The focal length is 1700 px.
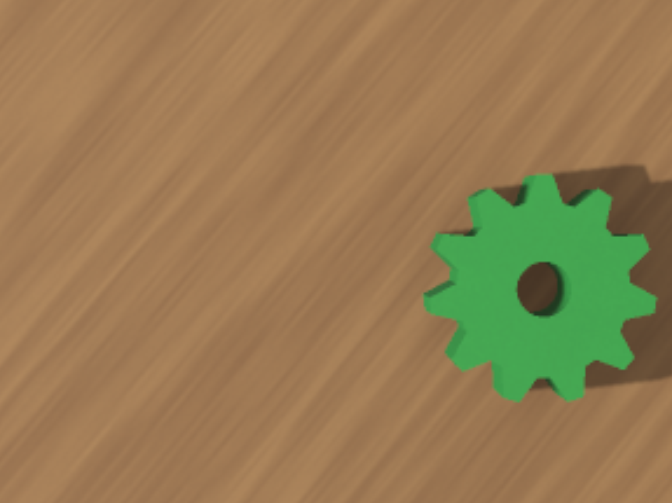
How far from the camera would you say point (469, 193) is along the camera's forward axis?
0.814 ft

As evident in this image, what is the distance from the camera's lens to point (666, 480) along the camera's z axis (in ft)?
0.819

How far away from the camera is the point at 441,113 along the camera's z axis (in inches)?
9.76

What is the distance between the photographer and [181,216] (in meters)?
0.247

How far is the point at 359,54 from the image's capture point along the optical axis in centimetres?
24.7

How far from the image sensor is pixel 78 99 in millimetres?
247

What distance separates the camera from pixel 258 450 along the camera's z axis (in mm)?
248

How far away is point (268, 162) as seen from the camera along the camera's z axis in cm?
24.7

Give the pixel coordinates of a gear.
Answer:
(574, 305)
